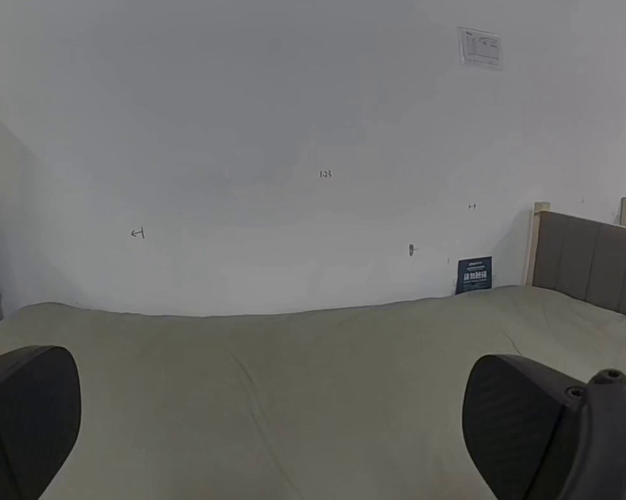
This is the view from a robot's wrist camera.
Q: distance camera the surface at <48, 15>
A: Estimated at 0.863 m.
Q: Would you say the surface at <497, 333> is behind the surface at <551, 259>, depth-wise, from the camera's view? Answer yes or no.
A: no
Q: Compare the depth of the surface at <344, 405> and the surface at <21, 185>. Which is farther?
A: The surface at <21, 185> is the farther one.
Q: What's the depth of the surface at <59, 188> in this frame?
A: 1.040 m or so.
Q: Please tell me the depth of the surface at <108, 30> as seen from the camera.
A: The depth is 0.937 m.
